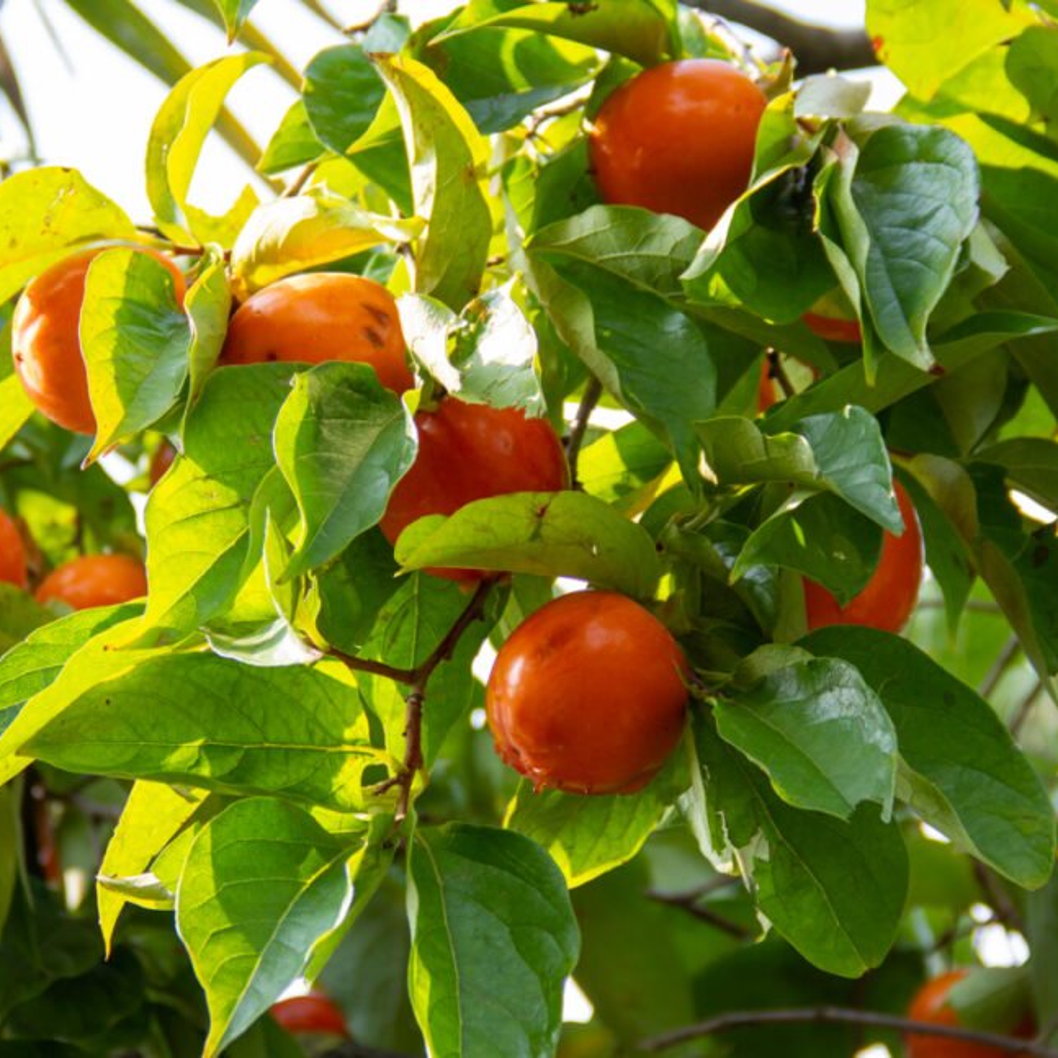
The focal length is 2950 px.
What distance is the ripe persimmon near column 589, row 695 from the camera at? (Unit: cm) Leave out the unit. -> 93.8
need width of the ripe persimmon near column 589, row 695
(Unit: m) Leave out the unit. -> 0.068
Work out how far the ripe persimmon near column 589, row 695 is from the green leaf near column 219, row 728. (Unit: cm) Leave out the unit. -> 12.3
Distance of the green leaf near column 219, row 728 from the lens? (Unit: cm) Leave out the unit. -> 96.8
